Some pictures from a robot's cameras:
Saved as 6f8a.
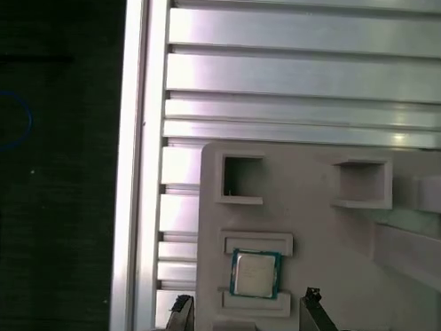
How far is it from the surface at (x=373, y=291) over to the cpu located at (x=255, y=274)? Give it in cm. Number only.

10.2

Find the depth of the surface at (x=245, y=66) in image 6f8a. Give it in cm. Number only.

30.1

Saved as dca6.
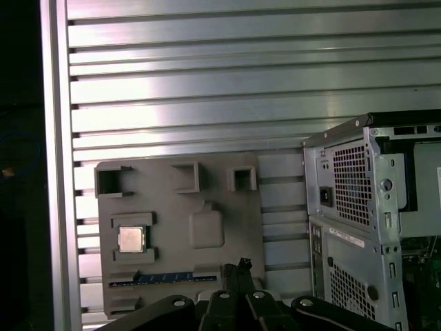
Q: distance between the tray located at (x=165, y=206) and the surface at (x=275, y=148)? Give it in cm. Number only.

17.0

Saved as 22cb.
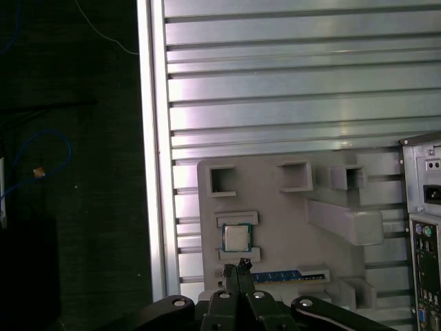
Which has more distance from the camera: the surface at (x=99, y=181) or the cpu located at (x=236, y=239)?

surface at (x=99, y=181)

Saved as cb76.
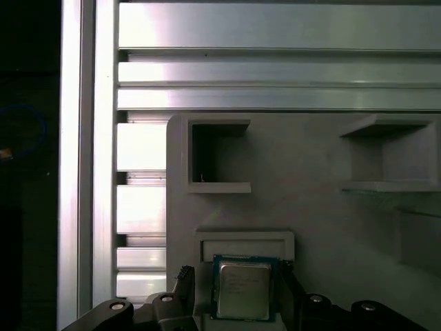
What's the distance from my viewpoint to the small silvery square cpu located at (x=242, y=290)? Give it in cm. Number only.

15.4

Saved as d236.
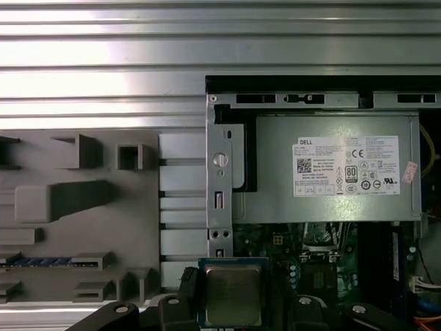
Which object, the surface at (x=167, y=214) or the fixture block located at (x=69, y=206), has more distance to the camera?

surface at (x=167, y=214)

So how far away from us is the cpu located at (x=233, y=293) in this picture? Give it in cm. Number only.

15.2

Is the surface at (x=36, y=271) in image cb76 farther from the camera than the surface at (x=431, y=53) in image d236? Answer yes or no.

Yes

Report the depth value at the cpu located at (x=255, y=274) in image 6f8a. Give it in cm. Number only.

27.2

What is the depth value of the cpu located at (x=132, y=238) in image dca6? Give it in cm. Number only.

35.4

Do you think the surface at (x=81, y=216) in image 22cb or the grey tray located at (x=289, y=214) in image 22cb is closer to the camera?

grey tray located at (x=289, y=214) in image 22cb

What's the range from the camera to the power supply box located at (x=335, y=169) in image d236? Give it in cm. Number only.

21.0

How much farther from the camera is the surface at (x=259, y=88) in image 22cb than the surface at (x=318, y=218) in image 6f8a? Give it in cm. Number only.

9.3

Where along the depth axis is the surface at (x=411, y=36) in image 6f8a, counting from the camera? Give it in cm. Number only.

30.1

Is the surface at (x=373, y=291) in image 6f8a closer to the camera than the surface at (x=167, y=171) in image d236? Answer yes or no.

Yes

